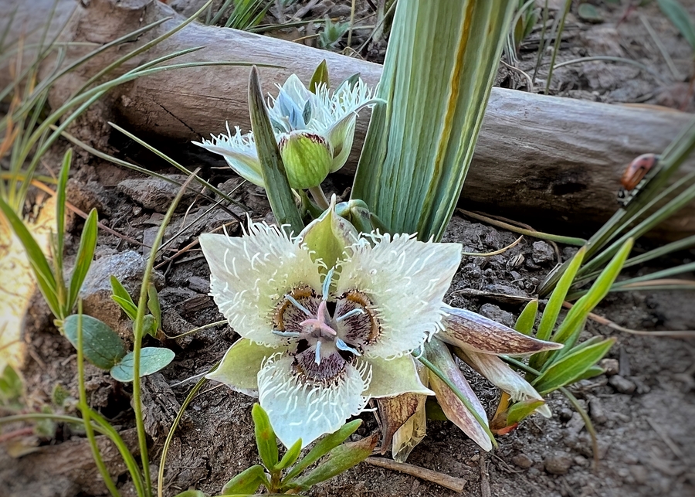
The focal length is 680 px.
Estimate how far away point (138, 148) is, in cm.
11.9
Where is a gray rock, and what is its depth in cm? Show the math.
Pixel: (103, 287)
Edges: (98, 318), (133, 251)
Apparent span = sqrt((133 - 98)^2 + (318 - 251)^2) = 76 px
True span: about 1.2 cm
Distance from the camera = focal length * true span / apparent span = 680 * 1.2 / 76 = 10.7 cm
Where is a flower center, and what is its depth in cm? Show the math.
Pixel: (324, 331)
Edges: (275, 318), (368, 342)
Apparent span = sqrt((368 - 275)^2 + (342 - 318)^2) = 96 px
True span: about 1.4 cm
Distance from the camera = focal length * true span / apparent span = 680 * 1.4 / 96 = 9.9 cm
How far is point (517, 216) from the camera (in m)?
0.111
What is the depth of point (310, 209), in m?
0.109
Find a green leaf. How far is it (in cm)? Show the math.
Pixel: (272, 160)
Edges: (252, 69), (295, 234)
Apparent span = sqrt((295 - 252)^2 + (234 - 69)^2) = 171 px
True span: about 2.4 cm
Distance from the camera = focal length * true span / apparent span = 680 * 2.4 / 171 = 9.5 cm
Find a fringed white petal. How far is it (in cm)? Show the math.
Pixel: (401, 287)
Edges: (399, 355), (401, 235)
Apparent span = sqrt((401 - 399)^2 + (355 - 235)^2) = 120 px
True span: about 1.6 cm
Distance from the camera = focal length * true span / apparent span = 680 * 1.6 / 120 = 9.1 cm
